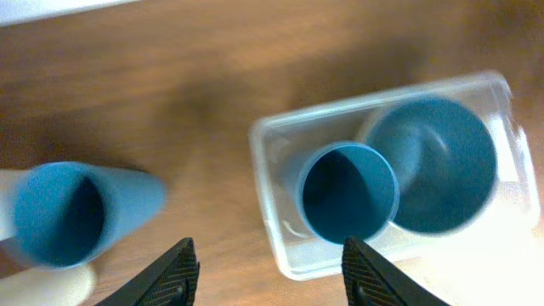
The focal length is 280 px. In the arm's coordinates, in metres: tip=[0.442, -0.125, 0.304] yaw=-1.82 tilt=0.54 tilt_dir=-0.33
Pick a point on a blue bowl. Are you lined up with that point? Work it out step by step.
Blue bowl: at (429, 136)
Spot straight below the gripper: (261, 198)
Gap right in the picture ≈ 0.238 m
Gap up in the picture ≈ 0.085 m
Picture right, in the arm's axes = (cos(yaw), sin(yaw)) = (cos(-1.82), sin(-1.82)) = (-0.247, -0.969)
Picture up, in the arm's axes = (-sin(yaw), cos(yaw)) = (0.969, -0.247)
Move = gap right × picture right + gap up × picture up = 0.238 × (-0.247, -0.969) + 0.085 × (0.969, -0.247) = (0.024, -0.252) m
Goal = tip + move = (0.442, -0.125) + (0.024, -0.252) = (0.466, -0.377) m
Distance to move = √(0.024² + (-0.252)²) = 0.253 m
Lined up (within 0.02 m)? 0.253 ≥ 0.02, so no
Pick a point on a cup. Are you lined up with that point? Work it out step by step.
Cup: at (327, 173)
Spot straight below the gripper: (261, 198)
Gap right in the picture ≈ 0.094 m
Gap up in the picture ≈ 0.030 m
Picture right, in the arm's axes = (cos(yaw), sin(yaw)) = (cos(-1.82), sin(-1.82)) = (-0.247, -0.969)
Picture up, in the arm's axes = (-sin(yaw), cos(yaw)) = (0.969, -0.247)
Move = gap right × picture right + gap up × picture up = 0.094 × (-0.247, -0.969) + 0.030 × (0.969, -0.247) = (0.006, -0.098) m
Goal = tip + move = (0.442, -0.125) + (0.006, -0.098) = (0.448, -0.223) m
Distance to move = √(0.006² + (-0.098)²) = 0.098 m
Lined up (within 0.02 m)? 0.098 ≥ 0.02, so no
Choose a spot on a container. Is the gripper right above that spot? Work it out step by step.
Container: at (291, 133)
Spot straight below the gripper: (261, 198)
Gap right in the picture ≈ 0.044 m
Gap up in the picture ≈ 0.091 m
Picture right, in the arm's axes = (cos(yaw), sin(yaw)) = (cos(-1.82), sin(-1.82)) = (-0.247, -0.969)
Picture up, in the arm's axes = (-sin(yaw), cos(yaw)) = (0.969, -0.247)
Move = gap right × picture right + gap up × picture up = 0.044 × (-0.247, -0.969) + 0.091 × (0.969, -0.247) = (0.077, -0.065) m
Goal = tip + move = (0.442, -0.125) + (0.077, -0.065) = (0.519, -0.190) m
Distance to move = √(0.077² + (-0.065)²) = 0.101 m
Lined up (within 0.02 m)? 0.101 ≥ 0.02, so no
